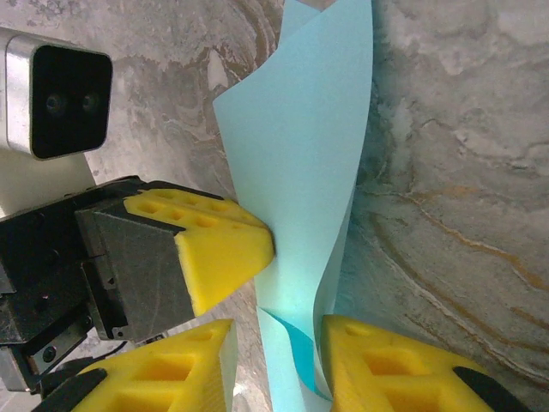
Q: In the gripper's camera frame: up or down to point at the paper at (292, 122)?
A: Up
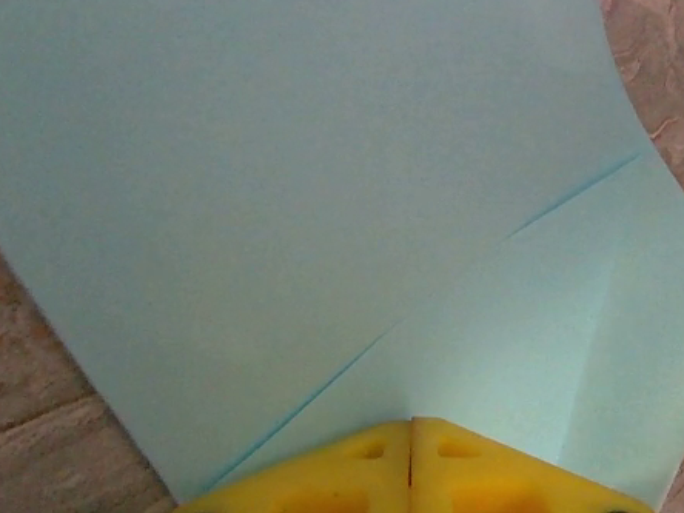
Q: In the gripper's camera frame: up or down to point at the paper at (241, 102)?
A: Up
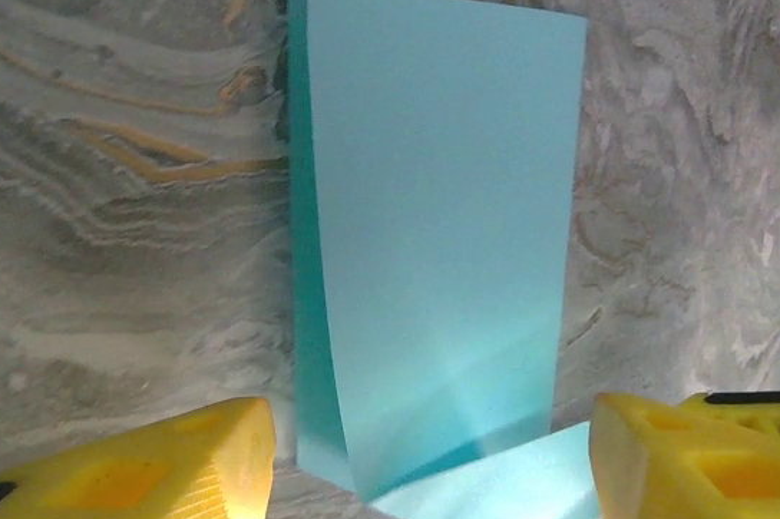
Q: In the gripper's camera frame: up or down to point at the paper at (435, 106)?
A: Up
